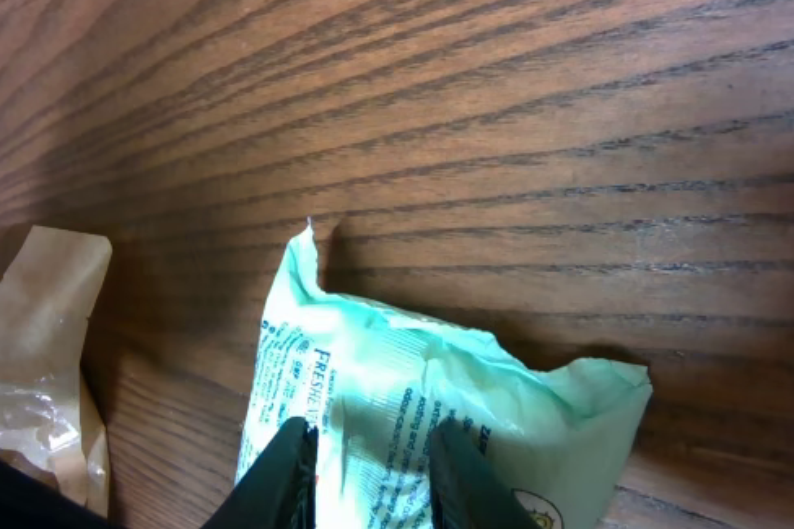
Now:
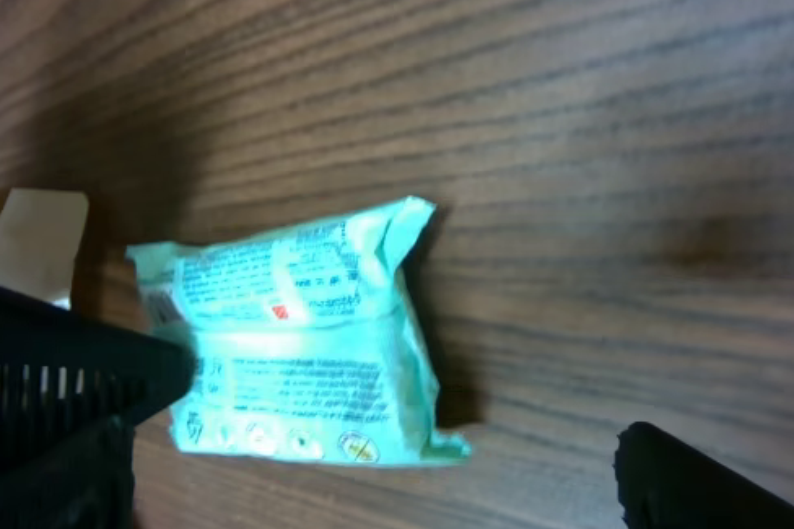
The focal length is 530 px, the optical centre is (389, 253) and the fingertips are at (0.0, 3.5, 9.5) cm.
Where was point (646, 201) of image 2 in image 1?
out of view
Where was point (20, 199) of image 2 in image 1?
[39, 239]
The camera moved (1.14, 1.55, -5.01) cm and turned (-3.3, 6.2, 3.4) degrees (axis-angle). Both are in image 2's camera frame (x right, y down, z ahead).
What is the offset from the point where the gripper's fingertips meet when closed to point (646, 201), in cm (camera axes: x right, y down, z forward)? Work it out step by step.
Match in image 1: out of view, so can't triangulate
Depth ≈ 12.8 cm
Right of the camera = (x - centre x) · depth / focal length = (646 - 389) · 12.8 / 530 = 6.2 cm
Down from the camera = (y - centre y) · depth / focal length = (201 - 253) · 12.8 / 530 = -1.3 cm
Offset = (right, down, depth) - fingertips = (6.2, -1.3, 12.8) - (0.0, 3.5, 9.5) = (6.2, -4.8, 3.3) cm
Between the fingers? no
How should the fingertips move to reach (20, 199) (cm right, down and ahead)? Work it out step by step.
Match in image 1: (39, 239)
Lens distortion: small
With the camera's turn undone = (39, 239) rotated by (3.3, -6.2, -3.4) degrees = (-52, 230)
Disparity in x = -52 - 20 = -72 px
Pixels from centre = -52 - 389 = -441 px
Depth = (focal length · move right - pixels from centre · move ahead) / disparity = (530 · 1.14 - (-441) · (-5.01)) / (-72) = (604.2 - 2209.41) / (-72) = -1605.21 / (-72) = 22.3 cm
Right of the camera ≈ -15.7 cm
Down from the camera ≈ -2.3 cm
Offset = (right, down, depth) - fingertips = (-15.7, -2.3, 22.3) - (0.0, 3.5, 9.5) = (-15.7, -5.8, 12.8) cm
Between the fingers? no
